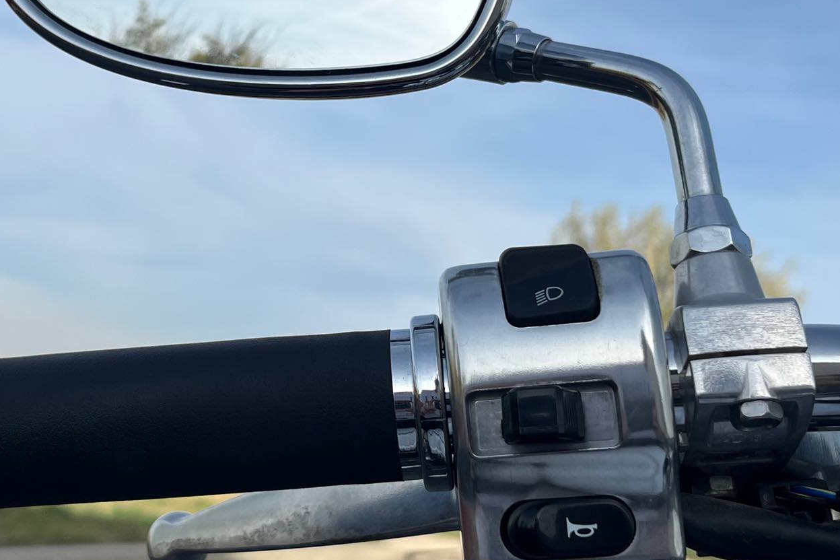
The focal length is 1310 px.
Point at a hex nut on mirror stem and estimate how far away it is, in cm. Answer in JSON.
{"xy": [709, 241], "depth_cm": 31.6}
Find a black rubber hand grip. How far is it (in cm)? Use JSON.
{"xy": [169, 420], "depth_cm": 30.6}
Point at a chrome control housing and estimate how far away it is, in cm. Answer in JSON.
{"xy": [567, 466], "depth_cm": 27.6}
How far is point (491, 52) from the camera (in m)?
0.39
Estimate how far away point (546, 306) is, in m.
0.28
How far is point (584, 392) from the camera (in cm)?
27.5
